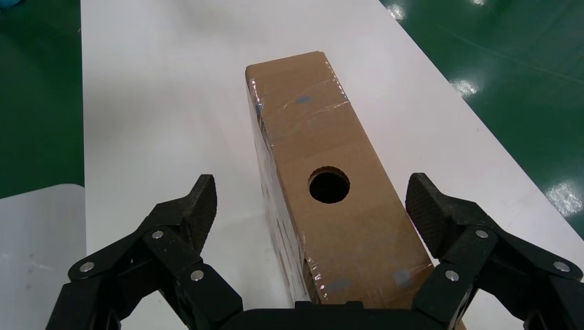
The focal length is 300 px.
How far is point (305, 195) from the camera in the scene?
143 millimetres

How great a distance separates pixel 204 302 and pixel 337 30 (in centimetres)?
53.5

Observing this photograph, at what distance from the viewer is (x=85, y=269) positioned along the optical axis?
8.5 cm

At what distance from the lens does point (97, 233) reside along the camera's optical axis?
365 millimetres

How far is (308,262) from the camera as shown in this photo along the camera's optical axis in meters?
0.128

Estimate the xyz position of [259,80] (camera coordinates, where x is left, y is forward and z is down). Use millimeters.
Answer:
(20, 177, -52)

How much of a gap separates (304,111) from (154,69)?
1.391 ft

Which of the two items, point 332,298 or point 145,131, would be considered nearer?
point 332,298

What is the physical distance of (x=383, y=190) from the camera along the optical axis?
0.473ft

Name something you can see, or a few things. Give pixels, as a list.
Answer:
- box (330, 199)

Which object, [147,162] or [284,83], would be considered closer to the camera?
[284,83]

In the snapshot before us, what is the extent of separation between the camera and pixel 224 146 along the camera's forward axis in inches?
16.48

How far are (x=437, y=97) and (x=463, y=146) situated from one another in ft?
0.290

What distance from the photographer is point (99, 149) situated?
0.424 m

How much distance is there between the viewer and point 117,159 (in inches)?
16.34

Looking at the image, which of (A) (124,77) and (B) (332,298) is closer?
(B) (332,298)

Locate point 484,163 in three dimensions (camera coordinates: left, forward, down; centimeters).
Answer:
(-24.8, 38.9, -0.7)

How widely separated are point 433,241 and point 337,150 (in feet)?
0.201
